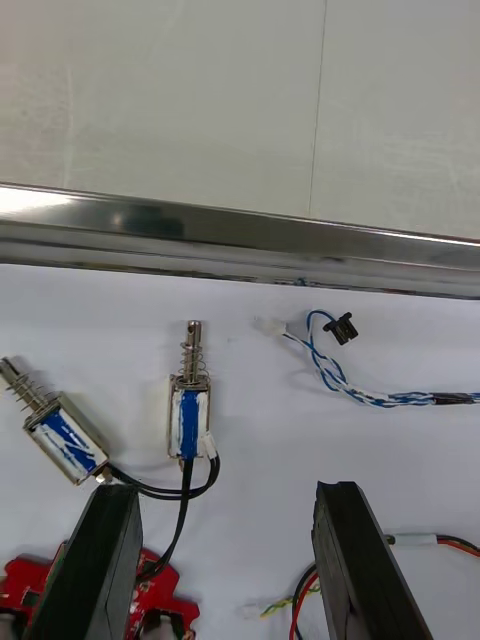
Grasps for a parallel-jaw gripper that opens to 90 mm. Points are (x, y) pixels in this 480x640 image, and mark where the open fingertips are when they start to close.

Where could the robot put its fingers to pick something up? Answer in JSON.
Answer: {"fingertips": [[282, 323], [373, 320]]}

